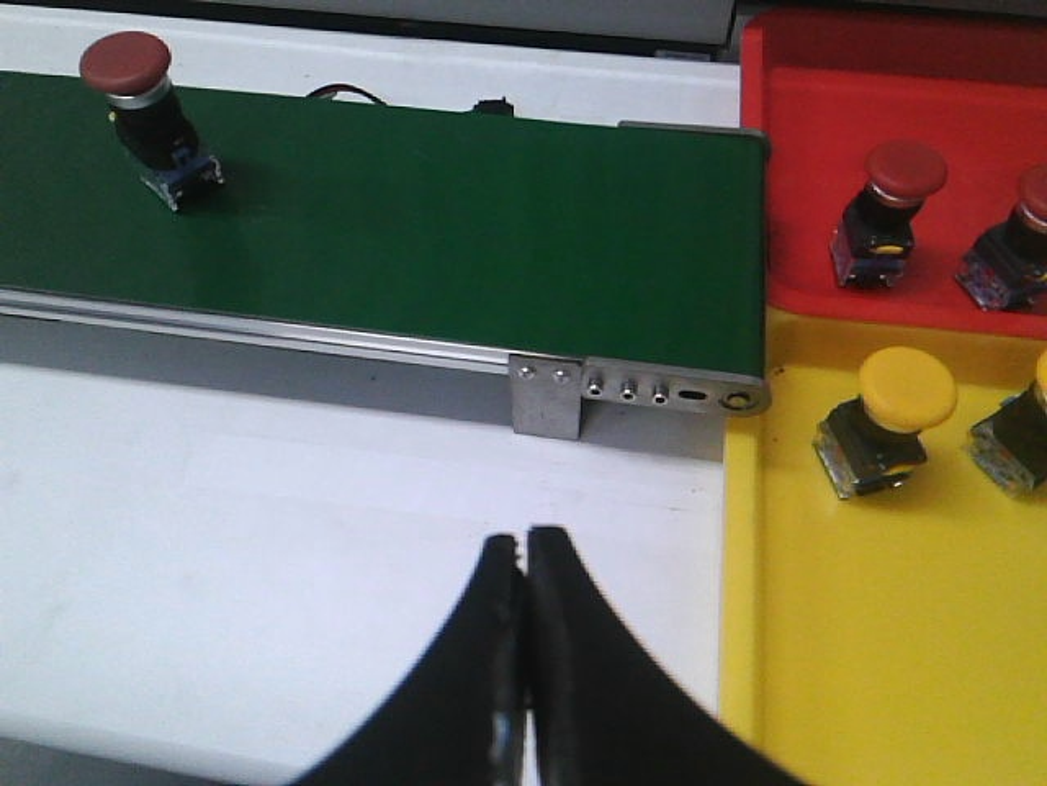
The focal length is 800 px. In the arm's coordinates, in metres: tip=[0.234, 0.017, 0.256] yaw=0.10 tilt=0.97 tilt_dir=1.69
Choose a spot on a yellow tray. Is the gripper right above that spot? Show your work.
Yellow tray: at (885, 614)
Spot straight below the gripper: below the image
Gap right in the image ≈ 0.140 m
Gap up in the image ≈ 0.073 m
Image right, in the arm's axes = (cos(yaw), sin(yaw)) = (cos(0.10), sin(0.10)) = (0.995, 0.100)
Image up, in the arm's axes = (-sin(yaw), cos(yaw)) = (-0.100, 0.995)
Move = gap right × image right + gap up × image up = 0.140 × (0.995, 0.100) + 0.073 × (-0.100, 0.995) = (0.132, 0.087) m
Target = tip + move = (0.234, 0.017) + (0.132, 0.087) = (0.366, 0.104) m
Distance to move = √(0.132² + 0.087²) = 0.158 m
Lined up (within 0.02 m)? 0.158 ≥ 0.02, so no
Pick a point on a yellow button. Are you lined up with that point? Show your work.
Yellow button: at (907, 385)
Spot straight below the gripper: below the image
Gap right in the image ≈ 0.143 m
Gap up in the image ≈ 0.139 m
Image right, in the arm's axes = (cos(yaw), sin(yaw)) = (cos(0.10), sin(0.10)) = (0.995, 0.100)
Image up, in the arm's axes = (-sin(yaw), cos(yaw)) = (-0.100, 0.995)
Move = gap right × image right + gap up × image up = 0.143 × (0.995, 0.100) + 0.139 × (-0.100, 0.995) = (0.128, 0.153) m
Target = tip + move = (0.234, 0.017) + (0.128, 0.153) = (0.362, 0.170) m
Distance to move = √(0.128² + 0.153²) = 0.199 m
Lined up (within 0.02 m)? 0.199 ≥ 0.02, so no
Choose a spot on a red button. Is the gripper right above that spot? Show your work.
Red button: at (125, 64)
Spot straight below the gripper: below the image
Gap right in the image ≈ -0.173 m
Gap up in the image ≈ 0.269 m
Image right, in the arm's axes = (cos(yaw), sin(yaw)) = (cos(0.10), sin(0.10)) = (0.995, 0.100)
Image up, in the arm's axes = (-sin(yaw), cos(yaw)) = (-0.100, 0.995)
Move = gap right × image right + gap up × image up = -0.173 × (0.995, 0.100) + 0.269 × (-0.100, 0.995) = (-0.199, 0.250) m
Target = tip + move = (0.234, 0.017) + (-0.199, 0.250) = (0.035, 0.267) m
Distance to move = √((-0.199)² + 0.250²) = 0.320 m
Lined up (within 0.02 m)? 0.320 ≥ 0.02, so no
